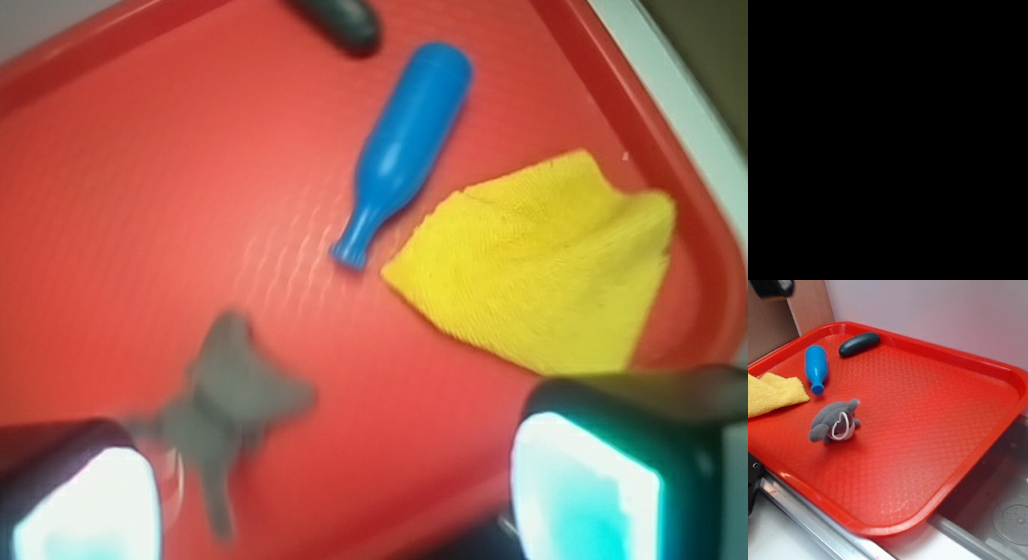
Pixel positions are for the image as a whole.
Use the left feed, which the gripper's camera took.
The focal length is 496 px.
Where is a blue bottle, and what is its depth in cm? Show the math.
Position in the image: (404, 148)
Endpoints: (344, 266), (453, 46)
Size in the image = √((453 − 344)² + (266 − 46)²) = 246 px
Real size ≈ 11.8 cm
Depth = focal length × real size / size in the image = 496 × 11.8 / 246 = 23.8 cm
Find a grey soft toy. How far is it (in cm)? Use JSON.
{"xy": [229, 404], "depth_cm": 21.4}
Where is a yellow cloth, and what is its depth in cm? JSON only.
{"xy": [545, 278], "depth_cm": 20.7}
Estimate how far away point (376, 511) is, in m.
0.22
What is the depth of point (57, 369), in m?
0.24
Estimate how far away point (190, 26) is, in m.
0.26
